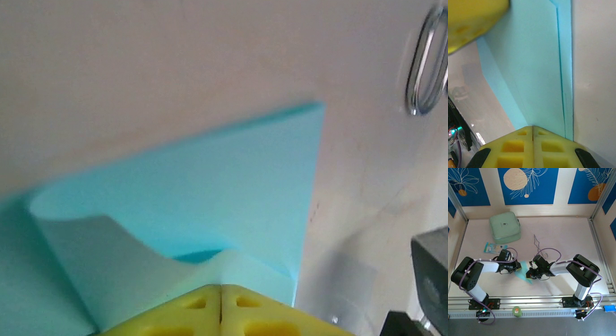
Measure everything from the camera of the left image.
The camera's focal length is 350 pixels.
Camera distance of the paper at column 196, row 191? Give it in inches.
~3.0 in

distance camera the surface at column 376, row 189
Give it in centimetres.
~16.9 cm

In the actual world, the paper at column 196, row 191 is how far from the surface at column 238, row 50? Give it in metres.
~0.031 m

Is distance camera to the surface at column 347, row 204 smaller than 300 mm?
yes

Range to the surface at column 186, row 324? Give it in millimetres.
~70 mm

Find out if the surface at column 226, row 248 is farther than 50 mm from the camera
yes

